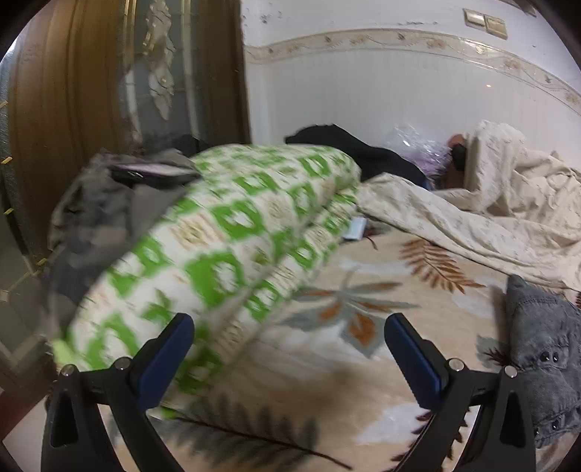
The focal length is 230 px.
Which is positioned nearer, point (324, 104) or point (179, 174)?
point (179, 174)

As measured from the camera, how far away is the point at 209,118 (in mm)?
851

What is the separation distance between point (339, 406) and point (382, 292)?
0.547 ft

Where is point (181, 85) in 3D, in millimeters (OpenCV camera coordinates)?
(-424, -601, 686)

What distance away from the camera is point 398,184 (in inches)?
16.21

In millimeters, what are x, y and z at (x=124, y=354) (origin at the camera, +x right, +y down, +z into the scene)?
(-100, 69, 97)

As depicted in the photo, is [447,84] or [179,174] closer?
[179,174]

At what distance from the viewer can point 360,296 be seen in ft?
0.921

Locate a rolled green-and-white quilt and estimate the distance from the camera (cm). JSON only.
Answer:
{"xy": [225, 245], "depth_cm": 17.3}

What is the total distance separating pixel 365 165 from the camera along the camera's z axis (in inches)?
20.89

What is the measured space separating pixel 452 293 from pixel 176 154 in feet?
1.592

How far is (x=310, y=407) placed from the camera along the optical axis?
157 mm

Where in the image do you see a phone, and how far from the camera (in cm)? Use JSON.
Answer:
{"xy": [154, 173], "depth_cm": 18.6}

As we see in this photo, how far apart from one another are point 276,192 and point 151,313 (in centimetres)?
16.7

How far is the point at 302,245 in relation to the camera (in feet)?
0.982

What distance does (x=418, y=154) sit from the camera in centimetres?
53.5

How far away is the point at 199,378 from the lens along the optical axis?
0.154 metres

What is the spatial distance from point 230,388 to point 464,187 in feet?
1.961

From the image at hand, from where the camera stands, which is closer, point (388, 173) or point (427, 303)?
point (427, 303)
